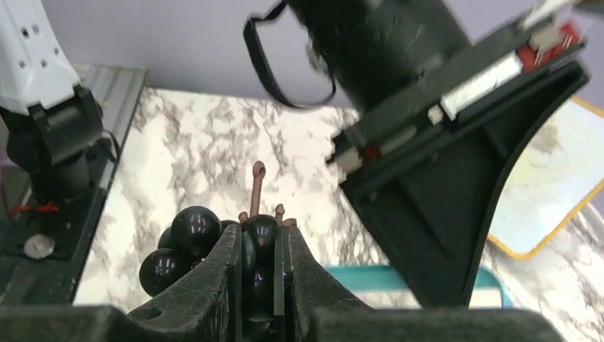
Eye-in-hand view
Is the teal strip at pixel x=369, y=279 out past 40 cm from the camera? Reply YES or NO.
NO
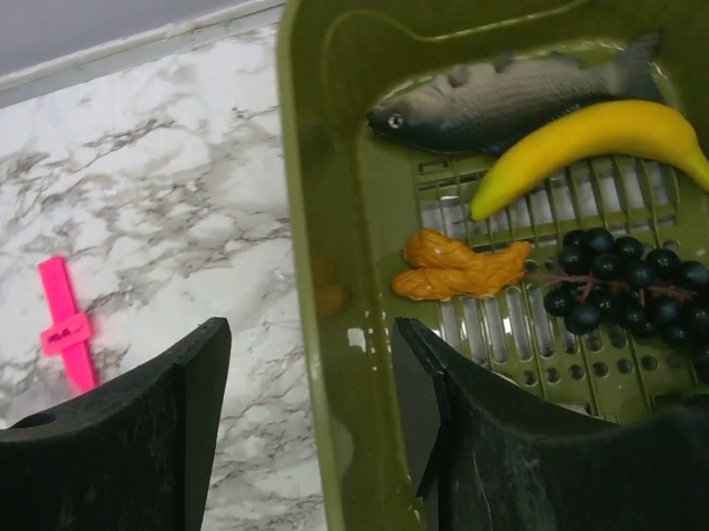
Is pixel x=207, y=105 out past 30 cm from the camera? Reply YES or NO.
YES
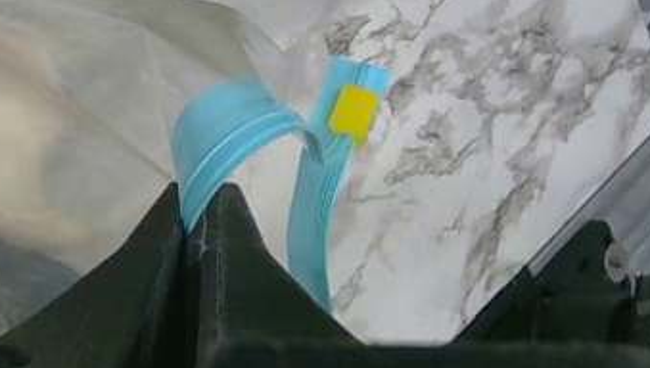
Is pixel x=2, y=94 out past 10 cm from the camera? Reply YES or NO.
YES
